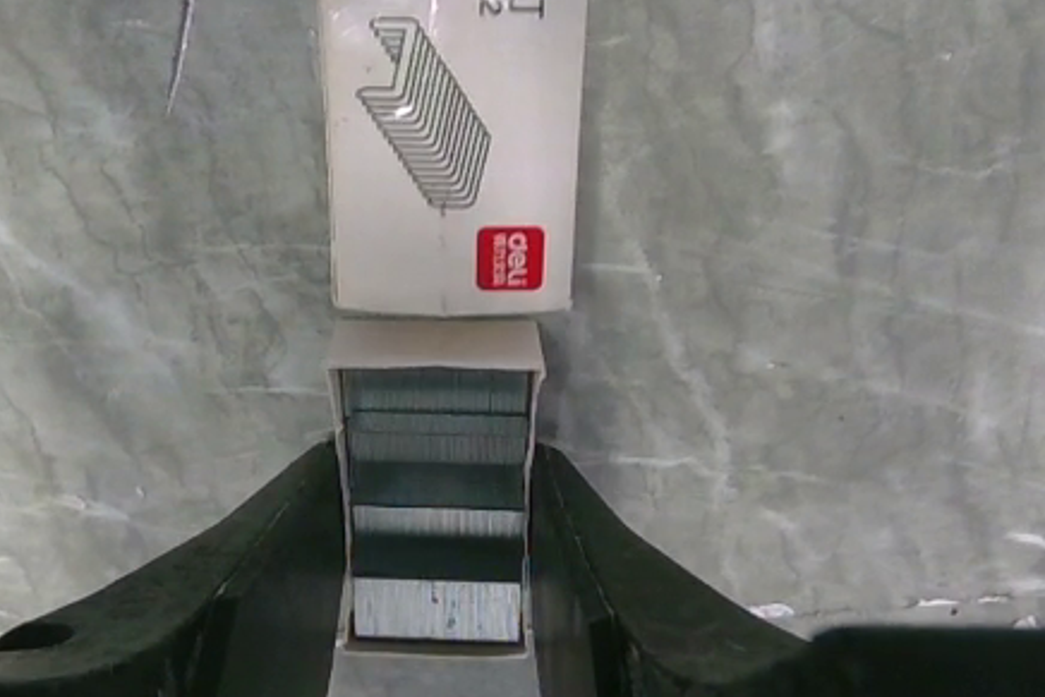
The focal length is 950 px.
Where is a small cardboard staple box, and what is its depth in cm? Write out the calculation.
Location: (447, 29)
Edge pixels: (324, 86), (581, 86)
Size in the image = 581 - 324 = 257 px
Real size ≈ 3.0 cm
Distance from the camera = focal length * real size / size in the image = 950 * 3.0 / 257 = 11.1 cm
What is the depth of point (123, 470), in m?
0.152
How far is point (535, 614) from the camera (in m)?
0.136
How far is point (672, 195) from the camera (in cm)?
13.2
